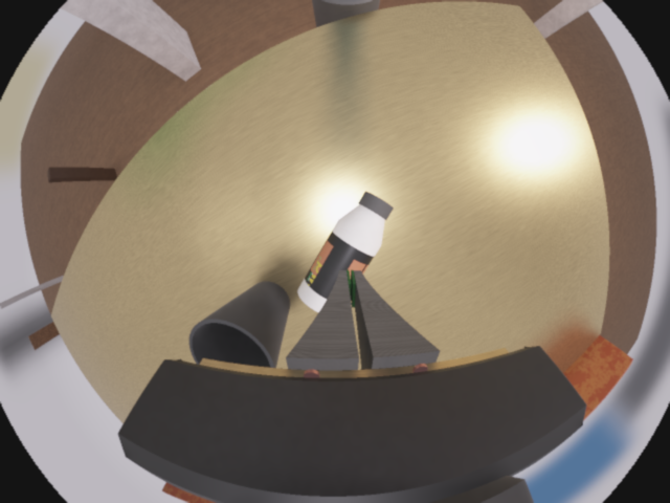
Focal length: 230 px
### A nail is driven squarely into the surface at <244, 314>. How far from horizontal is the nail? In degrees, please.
roughly 6 deg

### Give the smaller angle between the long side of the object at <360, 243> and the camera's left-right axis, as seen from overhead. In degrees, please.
roughly 60 deg

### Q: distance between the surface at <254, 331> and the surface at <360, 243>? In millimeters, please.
roughly 106 mm

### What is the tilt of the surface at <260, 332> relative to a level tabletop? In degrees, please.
roughly 85 deg

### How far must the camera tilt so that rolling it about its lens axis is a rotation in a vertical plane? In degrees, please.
roughly 77 deg

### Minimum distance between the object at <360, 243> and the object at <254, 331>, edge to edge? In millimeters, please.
roughly 20 mm

